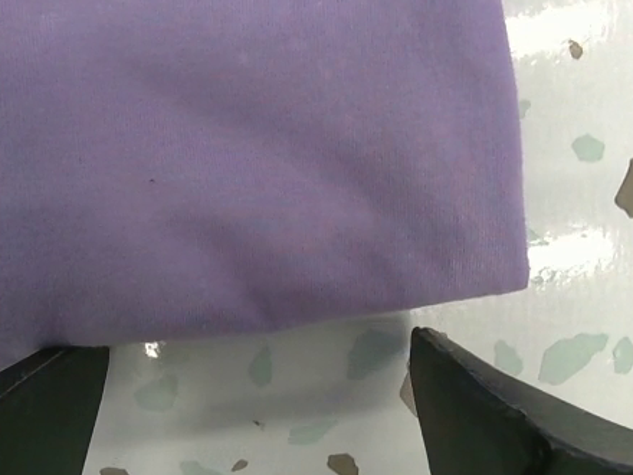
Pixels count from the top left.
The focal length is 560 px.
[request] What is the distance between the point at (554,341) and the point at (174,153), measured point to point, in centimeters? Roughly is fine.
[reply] about 12 centimeters
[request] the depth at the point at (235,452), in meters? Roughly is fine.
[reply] about 0.16 meters
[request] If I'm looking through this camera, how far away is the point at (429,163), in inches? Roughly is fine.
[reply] about 6 inches
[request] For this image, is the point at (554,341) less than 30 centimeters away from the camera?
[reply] yep
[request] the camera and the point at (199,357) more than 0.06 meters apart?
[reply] yep
